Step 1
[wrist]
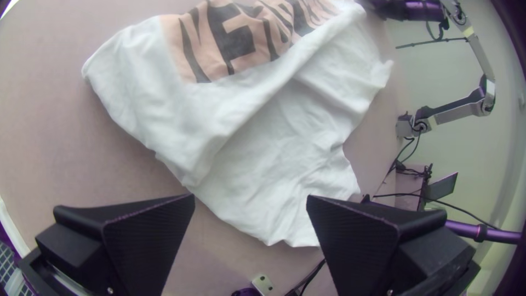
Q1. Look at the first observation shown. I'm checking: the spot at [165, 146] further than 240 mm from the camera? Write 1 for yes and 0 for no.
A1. 0

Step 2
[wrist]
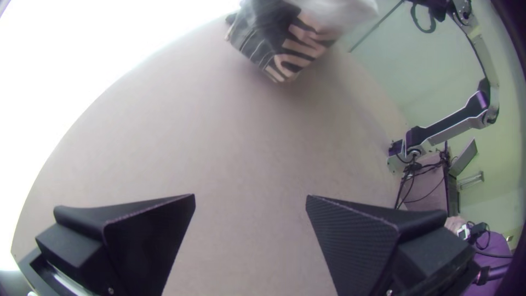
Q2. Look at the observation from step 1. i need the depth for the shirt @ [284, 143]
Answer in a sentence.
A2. The depth is 260 mm.

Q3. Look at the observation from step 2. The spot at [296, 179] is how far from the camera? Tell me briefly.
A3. Depth: 356 mm.

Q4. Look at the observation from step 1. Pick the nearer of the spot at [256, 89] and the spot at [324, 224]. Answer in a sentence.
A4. The spot at [324, 224] is nearer.

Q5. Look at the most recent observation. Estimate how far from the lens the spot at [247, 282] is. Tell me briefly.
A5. About 274 mm from the camera.

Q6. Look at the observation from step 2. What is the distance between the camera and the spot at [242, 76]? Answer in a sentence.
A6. I'd say 390 mm.

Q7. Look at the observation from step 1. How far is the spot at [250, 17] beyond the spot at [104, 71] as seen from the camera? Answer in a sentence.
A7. It's 31 mm farther away.

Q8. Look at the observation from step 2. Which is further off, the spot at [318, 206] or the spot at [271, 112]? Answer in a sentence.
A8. The spot at [271, 112], it's more distant.

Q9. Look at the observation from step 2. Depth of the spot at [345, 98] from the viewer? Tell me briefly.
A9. About 474 mm.

